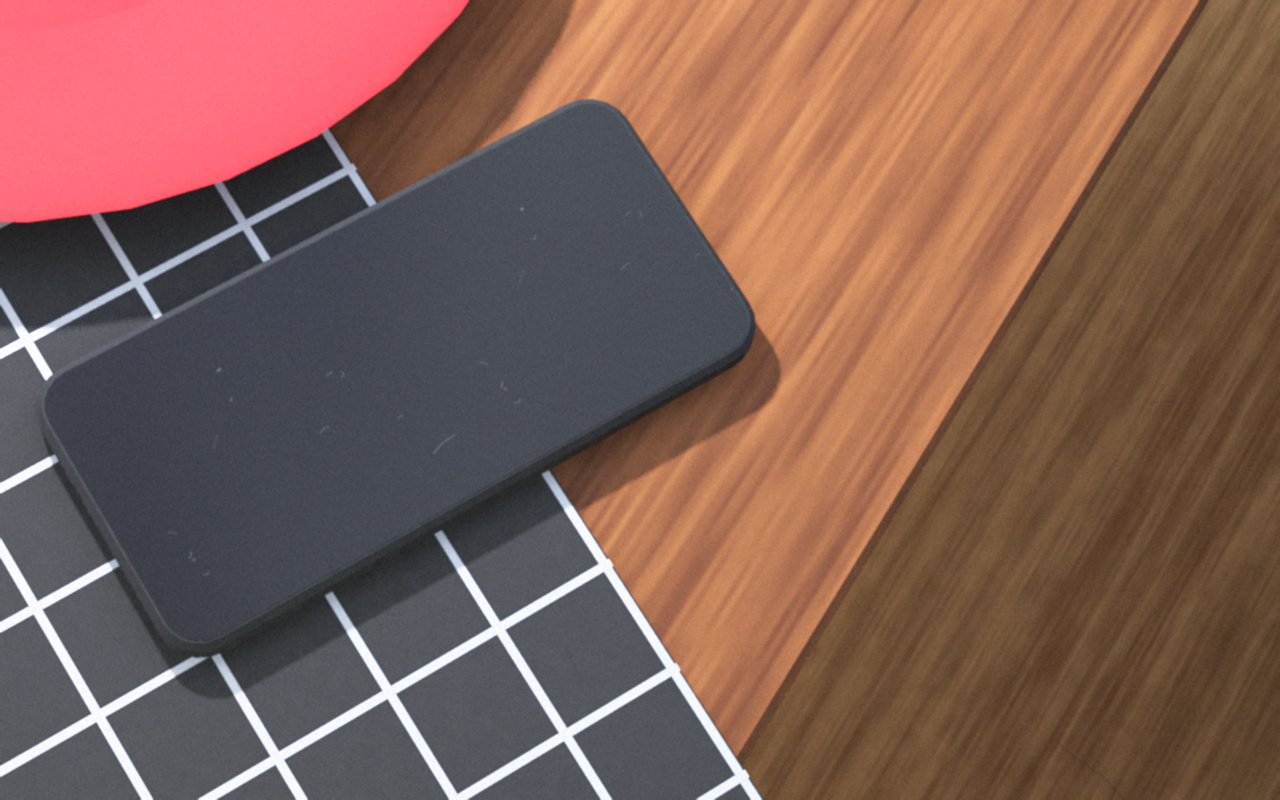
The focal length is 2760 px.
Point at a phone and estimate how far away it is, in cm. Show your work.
Location: (392, 375)
Endpoints: (100, 533), (685, 206)
Apparent span = sqrt((685 - 100)**2 + (533 - 206)**2) = 670 px
Real span ~ 14.9 cm
Depth = focal length * real span / apparent span = 2760 * 14.9 / 670 = 61.4 cm
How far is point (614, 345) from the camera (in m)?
0.613
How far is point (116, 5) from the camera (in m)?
0.634
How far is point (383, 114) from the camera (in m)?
0.637
